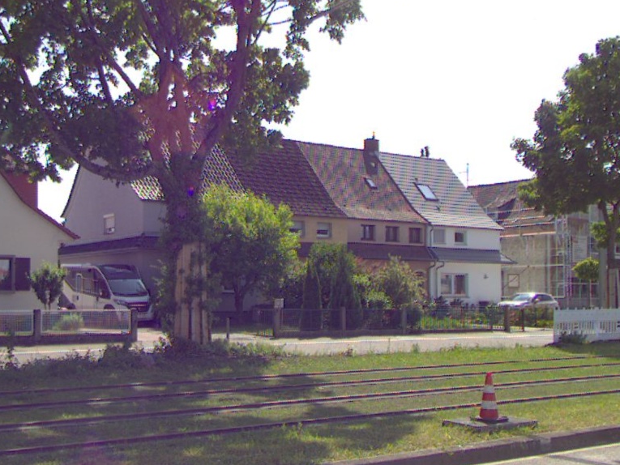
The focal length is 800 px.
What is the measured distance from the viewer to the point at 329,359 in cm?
1706

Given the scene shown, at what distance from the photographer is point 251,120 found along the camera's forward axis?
76.4ft

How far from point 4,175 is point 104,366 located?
16.7 meters

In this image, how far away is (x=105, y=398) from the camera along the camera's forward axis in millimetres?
10545

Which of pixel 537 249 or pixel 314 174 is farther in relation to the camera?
pixel 537 249

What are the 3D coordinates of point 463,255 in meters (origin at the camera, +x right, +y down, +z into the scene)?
(9.14, 1.42, 51.51)

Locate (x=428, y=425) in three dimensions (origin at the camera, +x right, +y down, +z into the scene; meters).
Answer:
(1.20, 1.94, 8.61)

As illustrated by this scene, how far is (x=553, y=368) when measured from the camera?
16.5 metres

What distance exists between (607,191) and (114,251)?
21587mm

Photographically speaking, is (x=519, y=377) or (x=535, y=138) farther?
(x=535, y=138)

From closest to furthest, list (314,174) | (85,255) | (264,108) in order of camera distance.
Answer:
(264,108), (85,255), (314,174)

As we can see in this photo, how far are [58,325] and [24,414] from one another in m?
15.0

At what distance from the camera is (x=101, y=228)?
3967 cm

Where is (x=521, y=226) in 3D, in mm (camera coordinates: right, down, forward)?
(13717, -277, 56797)

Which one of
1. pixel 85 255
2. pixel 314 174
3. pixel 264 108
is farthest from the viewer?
pixel 314 174

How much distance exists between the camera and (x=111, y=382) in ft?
41.3

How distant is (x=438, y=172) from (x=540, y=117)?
26605 millimetres

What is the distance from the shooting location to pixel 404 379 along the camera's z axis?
14.0 m

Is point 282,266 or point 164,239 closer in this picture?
point 164,239

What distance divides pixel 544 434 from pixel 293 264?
26616 millimetres

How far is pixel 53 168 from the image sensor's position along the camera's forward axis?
2226 cm

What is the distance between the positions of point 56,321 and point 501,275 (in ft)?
127

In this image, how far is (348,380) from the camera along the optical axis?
13.6m
